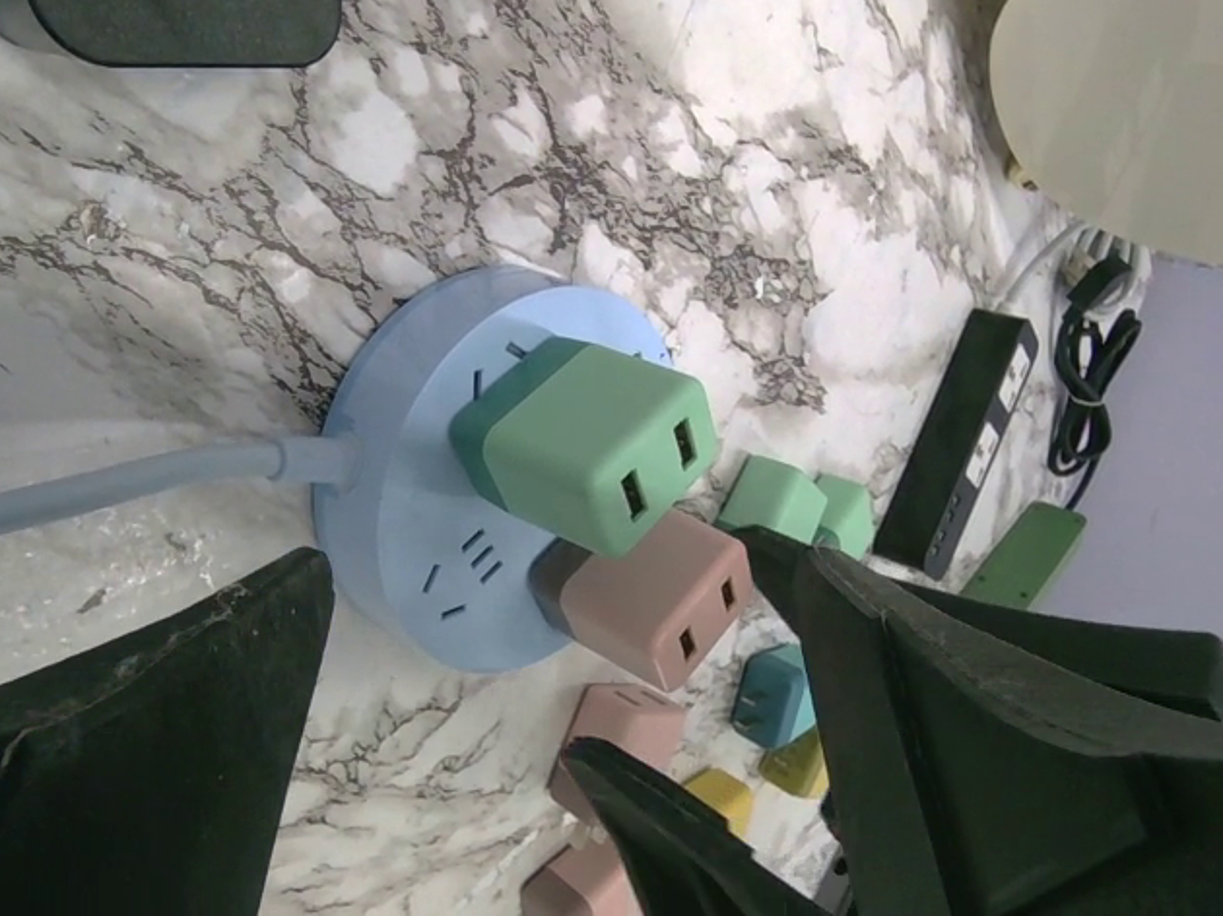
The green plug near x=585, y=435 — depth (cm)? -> 17.4 centimeters
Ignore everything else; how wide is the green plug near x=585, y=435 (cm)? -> 4.9 centimeters
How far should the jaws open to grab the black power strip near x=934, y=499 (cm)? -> 4.7 centimeters
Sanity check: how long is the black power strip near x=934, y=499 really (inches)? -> 6.1 inches
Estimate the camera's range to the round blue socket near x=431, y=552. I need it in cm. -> 20.1 centimeters
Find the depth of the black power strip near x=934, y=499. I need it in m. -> 0.473 meters
